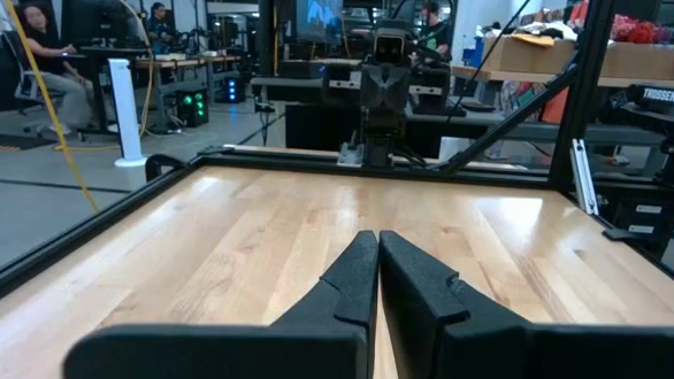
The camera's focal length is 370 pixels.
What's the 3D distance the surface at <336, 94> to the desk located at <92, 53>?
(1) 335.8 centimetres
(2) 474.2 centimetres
(2)

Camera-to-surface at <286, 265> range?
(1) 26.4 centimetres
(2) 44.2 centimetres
(2)

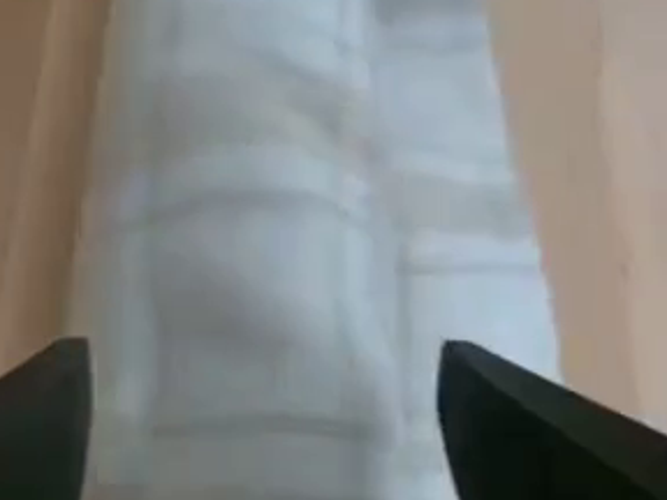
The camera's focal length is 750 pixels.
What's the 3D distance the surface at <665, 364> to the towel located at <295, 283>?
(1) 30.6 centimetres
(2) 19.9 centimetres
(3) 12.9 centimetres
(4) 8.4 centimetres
(2)

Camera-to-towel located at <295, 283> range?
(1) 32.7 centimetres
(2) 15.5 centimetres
(2)

